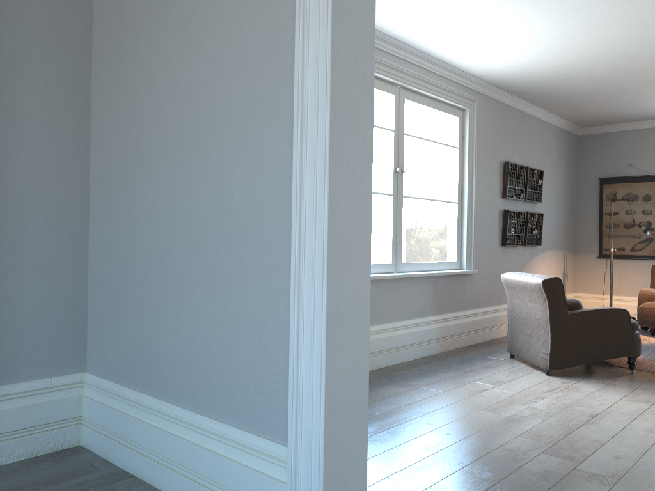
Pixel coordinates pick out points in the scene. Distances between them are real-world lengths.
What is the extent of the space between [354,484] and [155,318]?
112 centimetres

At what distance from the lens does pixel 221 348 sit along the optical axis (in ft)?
7.08

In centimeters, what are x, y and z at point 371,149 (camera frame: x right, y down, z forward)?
(15, -32, 195)

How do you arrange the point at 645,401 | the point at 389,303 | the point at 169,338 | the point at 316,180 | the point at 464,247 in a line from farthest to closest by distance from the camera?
the point at 464,247, the point at 389,303, the point at 645,401, the point at 169,338, the point at 316,180

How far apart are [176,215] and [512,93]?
16.6 ft

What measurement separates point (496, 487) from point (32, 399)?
2162mm

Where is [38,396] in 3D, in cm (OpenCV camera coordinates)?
(-138, 74, 272)

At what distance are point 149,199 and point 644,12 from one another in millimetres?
3752

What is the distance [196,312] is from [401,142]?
3.21 metres

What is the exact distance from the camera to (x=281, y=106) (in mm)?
1953

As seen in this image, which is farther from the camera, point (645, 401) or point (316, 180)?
point (645, 401)

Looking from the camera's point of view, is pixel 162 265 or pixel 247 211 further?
pixel 162 265

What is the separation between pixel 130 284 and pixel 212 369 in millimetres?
701

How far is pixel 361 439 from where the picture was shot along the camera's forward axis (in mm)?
1926

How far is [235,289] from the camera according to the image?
211 cm

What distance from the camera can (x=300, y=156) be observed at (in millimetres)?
1833

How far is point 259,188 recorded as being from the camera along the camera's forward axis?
2.02m

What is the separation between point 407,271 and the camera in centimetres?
515

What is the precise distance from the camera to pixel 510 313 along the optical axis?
17.0 ft

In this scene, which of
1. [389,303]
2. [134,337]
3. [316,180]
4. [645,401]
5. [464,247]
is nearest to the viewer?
[316,180]

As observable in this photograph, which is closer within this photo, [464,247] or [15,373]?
[15,373]

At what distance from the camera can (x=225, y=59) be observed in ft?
7.10

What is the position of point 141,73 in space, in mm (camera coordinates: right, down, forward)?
(-844, -763, 2576)
